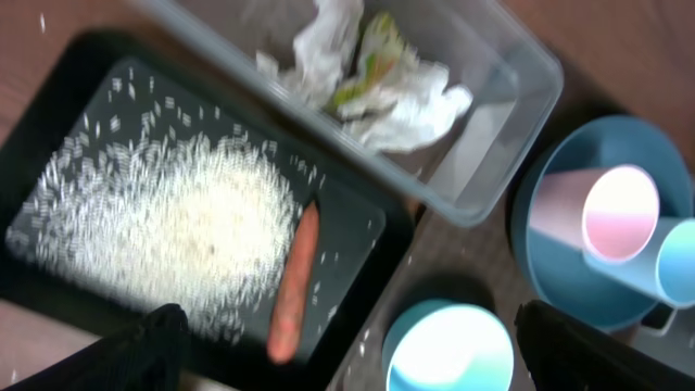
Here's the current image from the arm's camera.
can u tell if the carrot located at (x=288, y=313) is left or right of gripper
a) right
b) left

b)

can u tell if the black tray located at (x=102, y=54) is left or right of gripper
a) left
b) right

a)

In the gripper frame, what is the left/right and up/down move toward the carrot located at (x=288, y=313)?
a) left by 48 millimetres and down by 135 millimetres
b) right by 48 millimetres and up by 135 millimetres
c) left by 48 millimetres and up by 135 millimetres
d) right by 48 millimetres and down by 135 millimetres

a)

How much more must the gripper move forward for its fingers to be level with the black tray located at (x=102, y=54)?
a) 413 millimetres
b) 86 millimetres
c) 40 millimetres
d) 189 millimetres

d)

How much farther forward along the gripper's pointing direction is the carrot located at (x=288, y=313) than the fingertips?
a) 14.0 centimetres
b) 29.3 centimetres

a)

